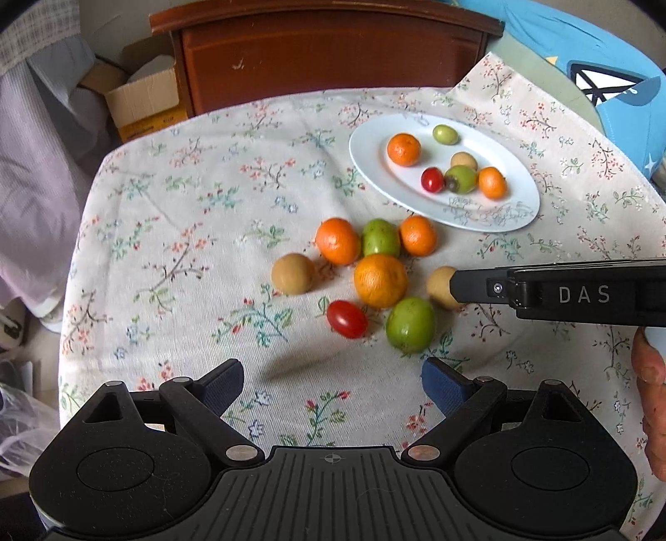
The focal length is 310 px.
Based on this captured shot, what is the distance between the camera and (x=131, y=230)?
0.229 meters

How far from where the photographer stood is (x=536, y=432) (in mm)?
57

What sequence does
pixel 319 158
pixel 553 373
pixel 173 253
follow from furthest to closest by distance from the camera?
pixel 319 158 → pixel 173 253 → pixel 553 373

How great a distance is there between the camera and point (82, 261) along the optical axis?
0.204 m

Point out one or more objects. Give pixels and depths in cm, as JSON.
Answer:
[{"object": "cardboard box", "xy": [142, 99], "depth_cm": 35.3}, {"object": "red tomato", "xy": [346, 318], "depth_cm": 17.6}, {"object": "floral tablecloth", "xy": [187, 232], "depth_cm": 22.8}, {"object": "brown wooden cabinet", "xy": [324, 54], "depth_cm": 31.3}]

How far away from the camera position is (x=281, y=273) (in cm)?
18.5

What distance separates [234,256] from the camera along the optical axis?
0.216 metres

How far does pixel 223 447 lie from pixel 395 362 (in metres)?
0.127

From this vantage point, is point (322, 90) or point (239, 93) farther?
point (322, 90)

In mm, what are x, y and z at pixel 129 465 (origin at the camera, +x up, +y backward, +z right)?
(-39, -48, -44)

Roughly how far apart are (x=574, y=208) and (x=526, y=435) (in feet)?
1.149

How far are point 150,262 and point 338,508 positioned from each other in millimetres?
225

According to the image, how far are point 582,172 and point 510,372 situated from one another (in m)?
0.314

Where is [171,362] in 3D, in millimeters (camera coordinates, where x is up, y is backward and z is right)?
(-45, -167, -99)

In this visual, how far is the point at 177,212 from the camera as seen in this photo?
0.792 feet

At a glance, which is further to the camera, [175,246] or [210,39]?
[210,39]

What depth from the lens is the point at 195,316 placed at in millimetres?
186

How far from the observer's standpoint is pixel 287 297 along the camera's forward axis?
195mm
